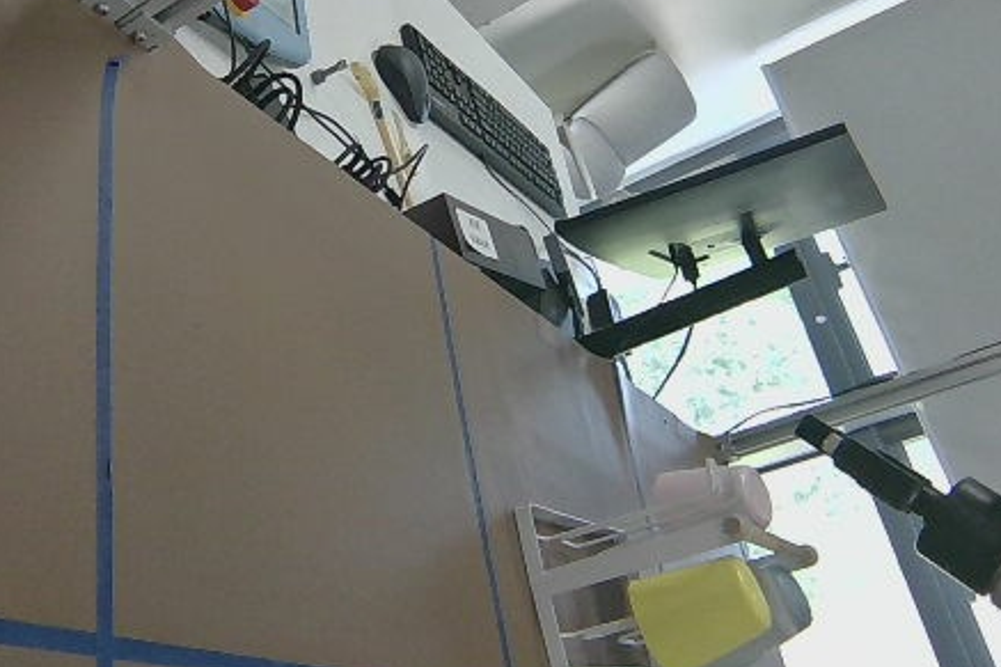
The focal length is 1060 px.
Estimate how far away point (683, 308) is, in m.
1.36
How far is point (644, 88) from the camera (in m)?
2.66
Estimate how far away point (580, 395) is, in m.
1.14
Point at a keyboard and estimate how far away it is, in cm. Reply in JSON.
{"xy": [461, 106], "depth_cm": 147.8}
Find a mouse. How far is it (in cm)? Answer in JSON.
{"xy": [395, 65], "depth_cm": 131.3}
